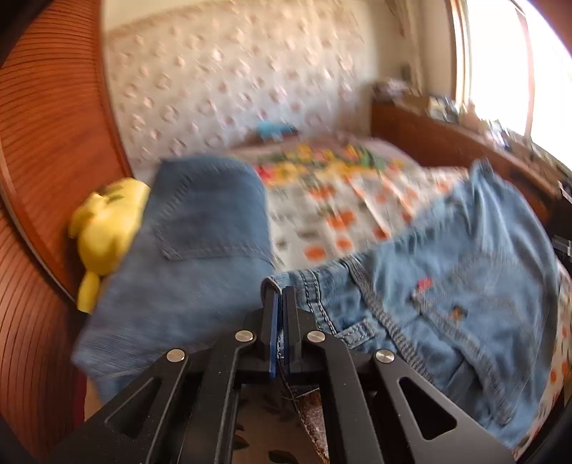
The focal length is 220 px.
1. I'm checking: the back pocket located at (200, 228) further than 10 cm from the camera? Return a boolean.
True
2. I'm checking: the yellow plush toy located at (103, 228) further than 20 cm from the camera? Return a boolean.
True
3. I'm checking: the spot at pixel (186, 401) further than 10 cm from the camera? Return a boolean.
False
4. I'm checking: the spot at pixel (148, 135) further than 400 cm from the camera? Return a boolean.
False
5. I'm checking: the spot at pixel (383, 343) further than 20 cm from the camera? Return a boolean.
False
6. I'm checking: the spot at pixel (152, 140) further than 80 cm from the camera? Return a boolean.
True
